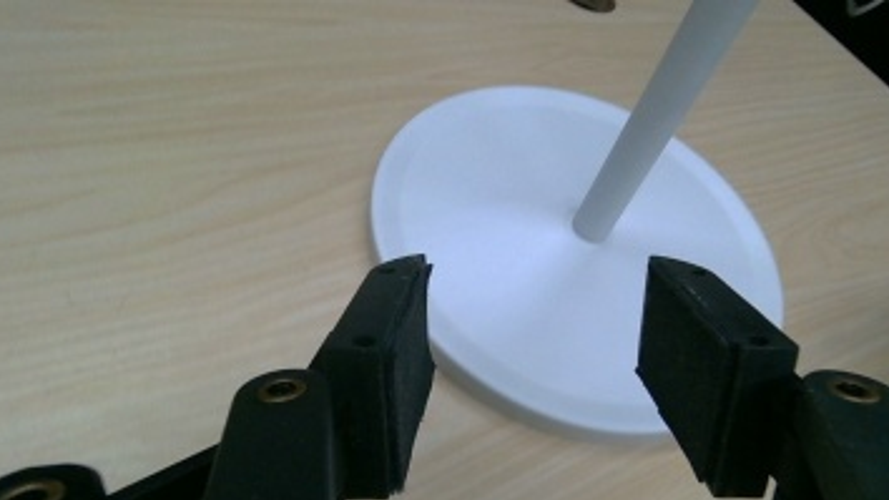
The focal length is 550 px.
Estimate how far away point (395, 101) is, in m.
0.29
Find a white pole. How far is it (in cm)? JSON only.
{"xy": [681, 74], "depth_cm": 19.4}
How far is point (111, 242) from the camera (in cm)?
20.9
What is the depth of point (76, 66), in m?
0.25
